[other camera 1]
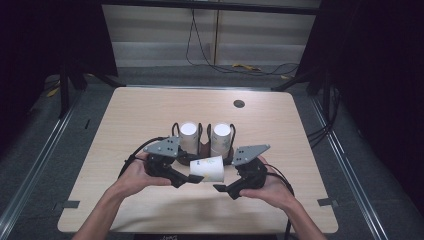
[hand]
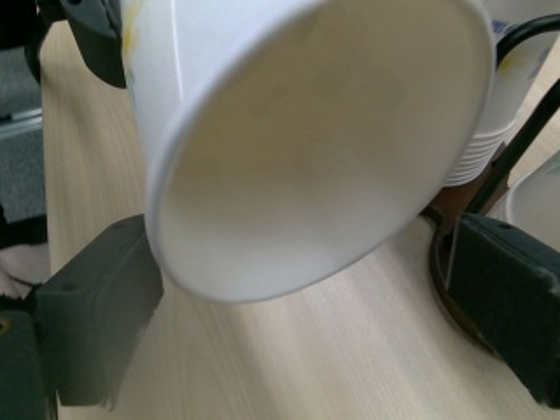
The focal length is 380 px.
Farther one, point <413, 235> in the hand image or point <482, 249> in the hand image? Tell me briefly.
Point <413, 235> in the hand image, I'd say.
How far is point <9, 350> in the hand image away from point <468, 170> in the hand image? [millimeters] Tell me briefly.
Looks like 245 mm.
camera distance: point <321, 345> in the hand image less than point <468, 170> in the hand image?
Yes
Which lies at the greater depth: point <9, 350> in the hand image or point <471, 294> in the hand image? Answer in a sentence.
Point <471, 294> in the hand image, it's more distant.
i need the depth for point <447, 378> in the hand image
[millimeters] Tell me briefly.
196 mm or so.
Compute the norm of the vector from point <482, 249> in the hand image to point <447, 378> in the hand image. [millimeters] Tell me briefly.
approx 140 mm
